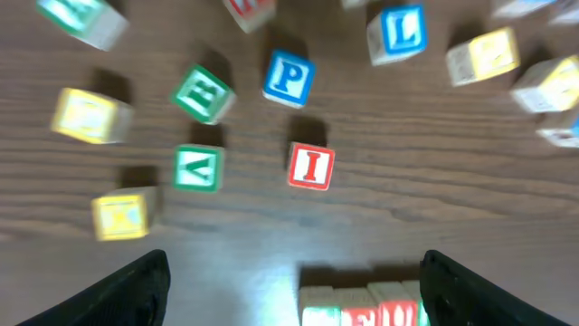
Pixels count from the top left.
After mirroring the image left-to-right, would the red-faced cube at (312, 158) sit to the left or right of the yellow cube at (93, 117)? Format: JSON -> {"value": "left"}
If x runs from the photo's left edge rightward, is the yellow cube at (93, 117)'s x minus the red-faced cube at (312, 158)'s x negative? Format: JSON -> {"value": "yes"}
